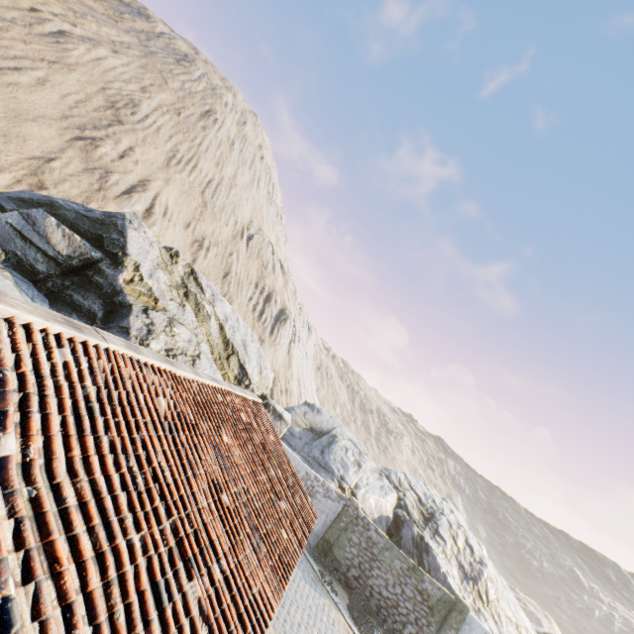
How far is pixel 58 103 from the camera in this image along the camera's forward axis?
101 feet

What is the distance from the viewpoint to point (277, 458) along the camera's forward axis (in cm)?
961

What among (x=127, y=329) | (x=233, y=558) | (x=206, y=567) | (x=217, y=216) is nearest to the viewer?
(x=206, y=567)

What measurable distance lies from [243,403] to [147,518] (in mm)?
5930

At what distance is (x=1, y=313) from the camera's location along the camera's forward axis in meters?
3.13

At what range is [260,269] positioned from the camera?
5159 cm

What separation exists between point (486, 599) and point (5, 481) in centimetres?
2830

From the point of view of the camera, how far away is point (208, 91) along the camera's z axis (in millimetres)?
57531

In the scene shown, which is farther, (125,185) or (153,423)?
(125,185)

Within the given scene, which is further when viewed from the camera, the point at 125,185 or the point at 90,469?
the point at 125,185

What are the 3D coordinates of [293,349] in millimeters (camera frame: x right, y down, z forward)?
(-3575, 4945, 48688)

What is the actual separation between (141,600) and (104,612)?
40 centimetres

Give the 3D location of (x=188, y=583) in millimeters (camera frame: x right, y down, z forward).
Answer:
(-1406, 2926, 3475)

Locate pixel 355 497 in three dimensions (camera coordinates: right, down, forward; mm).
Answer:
(2207, 10462, 18344)

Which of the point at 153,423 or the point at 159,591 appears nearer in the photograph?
the point at 159,591

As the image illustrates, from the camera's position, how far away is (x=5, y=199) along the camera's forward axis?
15.5m

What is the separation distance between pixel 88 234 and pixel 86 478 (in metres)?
15.7

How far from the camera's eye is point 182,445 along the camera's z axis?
489 centimetres

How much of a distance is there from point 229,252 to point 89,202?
1945 centimetres

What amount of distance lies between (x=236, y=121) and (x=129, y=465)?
73.3 m

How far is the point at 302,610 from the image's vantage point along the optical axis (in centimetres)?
1121

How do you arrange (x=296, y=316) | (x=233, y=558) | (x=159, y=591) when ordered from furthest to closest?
(x=296, y=316), (x=233, y=558), (x=159, y=591)

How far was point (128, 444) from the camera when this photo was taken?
375cm
